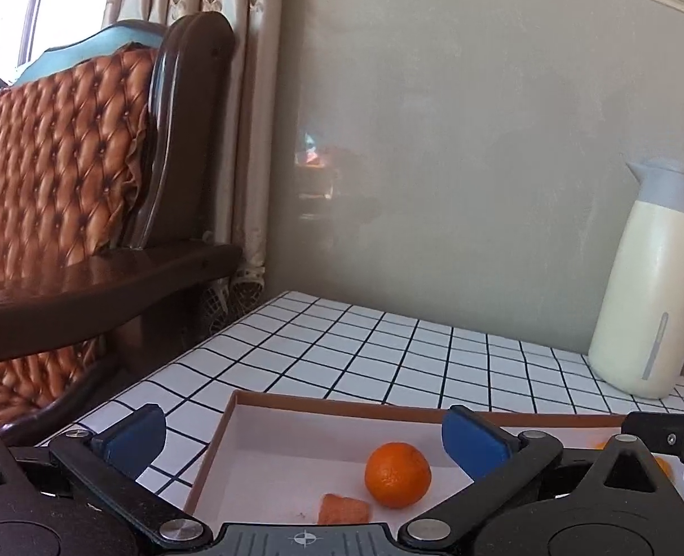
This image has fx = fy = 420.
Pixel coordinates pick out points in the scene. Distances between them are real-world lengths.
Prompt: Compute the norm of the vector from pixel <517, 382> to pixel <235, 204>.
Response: Approximately 18.1 inches.

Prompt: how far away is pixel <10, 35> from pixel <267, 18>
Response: It's about 55.1 inches.

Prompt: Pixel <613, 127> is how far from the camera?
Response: Around 19.0 inches.

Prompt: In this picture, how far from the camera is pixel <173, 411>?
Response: About 11.7 inches from the camera.

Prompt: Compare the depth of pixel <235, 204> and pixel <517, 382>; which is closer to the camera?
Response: Pixel <517, 382> sits closer.

